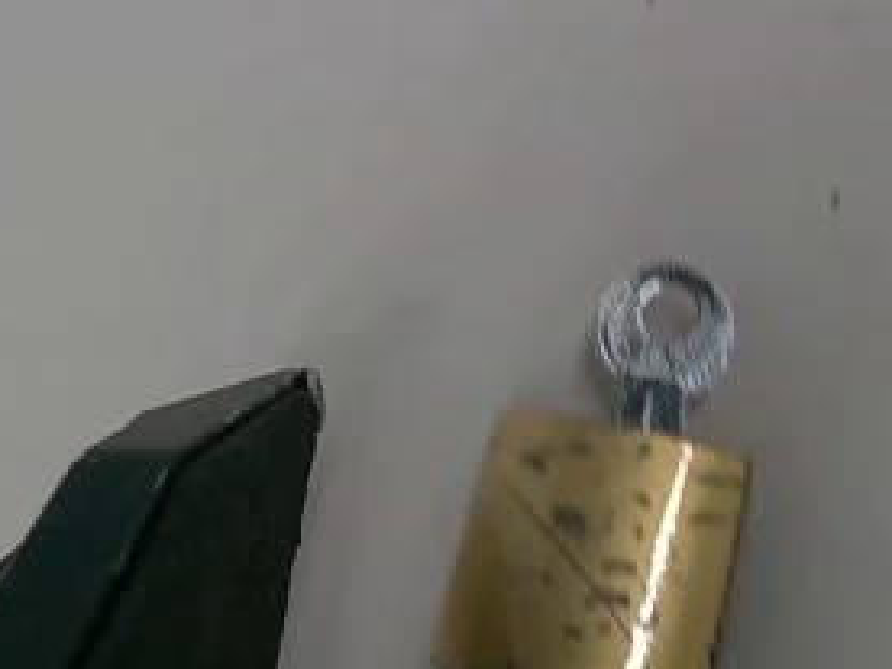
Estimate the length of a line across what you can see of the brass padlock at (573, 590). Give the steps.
Real span ≈ 2.1 cm
Opposite edges: (458, 568), (721, 620)
Span in the image = √((721 - 458)² + (620 - 568)²) = 268 px
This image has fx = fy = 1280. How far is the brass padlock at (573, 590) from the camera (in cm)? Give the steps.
Distance = focal length × real span / span in the image = 1280 × 2.1 / 268 = 10.0 cm
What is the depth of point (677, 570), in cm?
9.8
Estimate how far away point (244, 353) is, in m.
0.111
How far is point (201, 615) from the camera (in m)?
0.076
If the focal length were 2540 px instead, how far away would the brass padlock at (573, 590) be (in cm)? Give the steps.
Distance = focal length × real span / span in the image = 2540 × 2.1 / 268 = 19.9 cm
